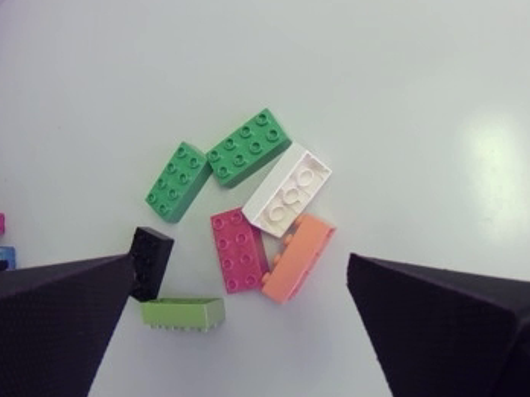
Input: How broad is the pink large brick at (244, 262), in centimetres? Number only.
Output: 3.5
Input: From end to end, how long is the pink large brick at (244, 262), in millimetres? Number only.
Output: 60
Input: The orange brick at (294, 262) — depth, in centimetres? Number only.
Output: 22.5
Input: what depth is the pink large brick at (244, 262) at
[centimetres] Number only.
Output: 24.9
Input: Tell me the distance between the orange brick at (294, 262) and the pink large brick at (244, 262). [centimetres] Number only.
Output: 4.2
